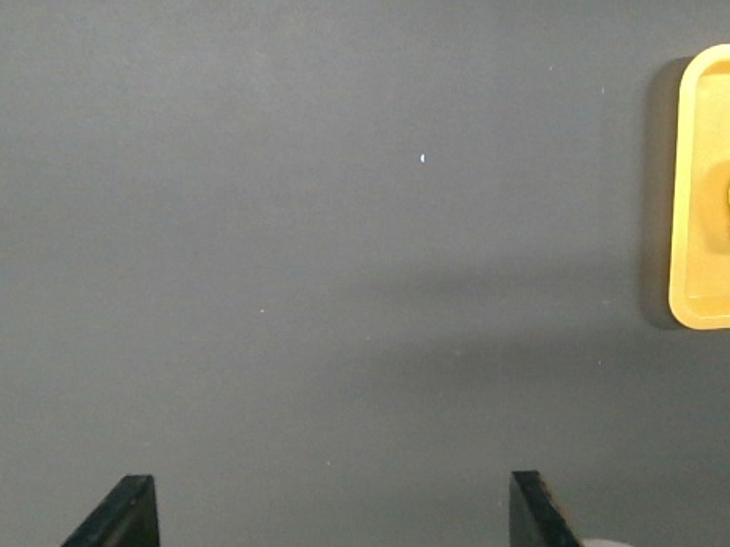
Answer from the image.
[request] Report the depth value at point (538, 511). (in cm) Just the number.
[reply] 12.6
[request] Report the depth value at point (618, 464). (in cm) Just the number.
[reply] 66.0
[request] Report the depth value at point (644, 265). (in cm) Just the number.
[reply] 60.6
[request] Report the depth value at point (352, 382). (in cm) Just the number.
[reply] 63.9
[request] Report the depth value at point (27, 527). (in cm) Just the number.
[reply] 68.5
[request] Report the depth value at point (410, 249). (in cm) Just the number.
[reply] 60.5
